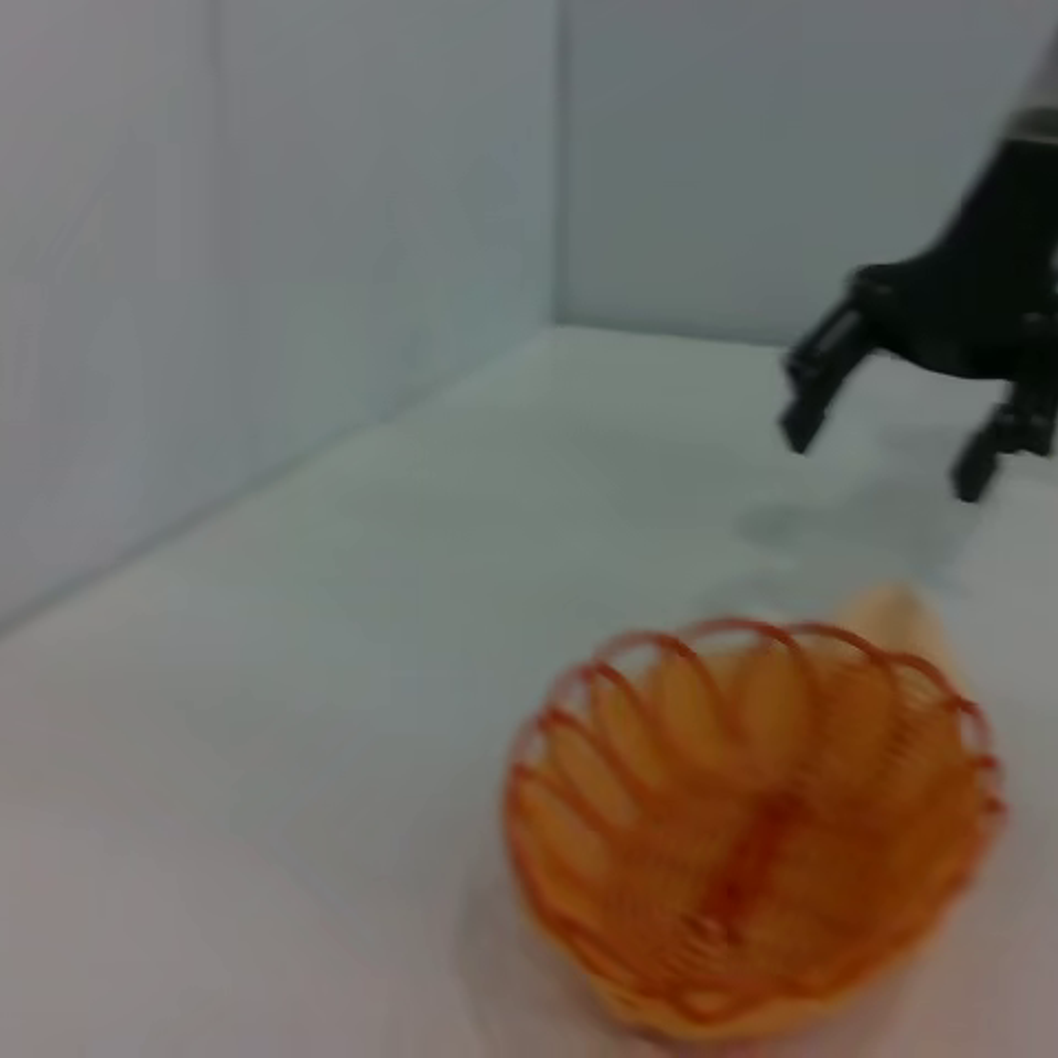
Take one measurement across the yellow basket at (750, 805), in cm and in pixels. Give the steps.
Real size ≈ 14.0 cm
Edges: (511, 865), (998, 786)
Size in pixels = √((998 - 511)² + (865 - 786)²) = 493 px
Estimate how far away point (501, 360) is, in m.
0.906
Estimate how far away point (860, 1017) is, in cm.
35.9
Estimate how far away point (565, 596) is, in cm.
58.4
